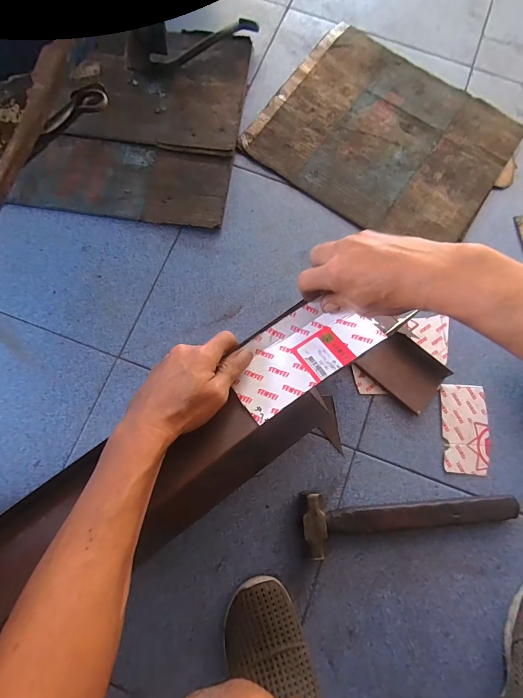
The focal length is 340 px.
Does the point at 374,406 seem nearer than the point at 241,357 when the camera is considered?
No

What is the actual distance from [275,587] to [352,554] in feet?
0.40

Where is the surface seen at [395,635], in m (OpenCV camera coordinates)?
(0.186, 0.399, 0.476)

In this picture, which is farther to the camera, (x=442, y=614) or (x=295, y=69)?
(x=295, y=69)

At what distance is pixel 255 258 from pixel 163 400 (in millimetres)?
357

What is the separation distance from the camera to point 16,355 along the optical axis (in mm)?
543

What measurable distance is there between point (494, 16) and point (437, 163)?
43.9cm

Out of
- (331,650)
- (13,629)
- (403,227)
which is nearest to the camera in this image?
(13,629)

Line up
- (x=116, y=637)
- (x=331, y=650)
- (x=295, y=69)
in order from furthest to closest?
(x=295, y=69), (x=331, y=650), (x=116, y=637)

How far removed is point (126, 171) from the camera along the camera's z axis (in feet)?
2.01

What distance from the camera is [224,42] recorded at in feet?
2.20

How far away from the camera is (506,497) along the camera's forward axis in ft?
1.61

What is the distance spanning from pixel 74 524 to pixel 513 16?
3.980ft

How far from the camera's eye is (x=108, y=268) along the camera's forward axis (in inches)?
22.82

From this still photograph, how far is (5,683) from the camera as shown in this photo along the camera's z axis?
18.8 cm

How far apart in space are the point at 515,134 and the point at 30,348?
0.96 metres

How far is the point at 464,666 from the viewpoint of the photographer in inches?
18.50

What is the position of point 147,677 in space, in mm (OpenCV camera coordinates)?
(-156, 449, 468)

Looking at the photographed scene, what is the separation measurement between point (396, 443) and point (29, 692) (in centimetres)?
48.4

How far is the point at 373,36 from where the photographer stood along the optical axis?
2.330ft

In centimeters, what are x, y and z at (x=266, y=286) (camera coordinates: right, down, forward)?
(0.9, -10.5, 57.8)

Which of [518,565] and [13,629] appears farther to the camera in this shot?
[518,565]

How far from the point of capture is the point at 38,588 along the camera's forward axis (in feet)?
0.73
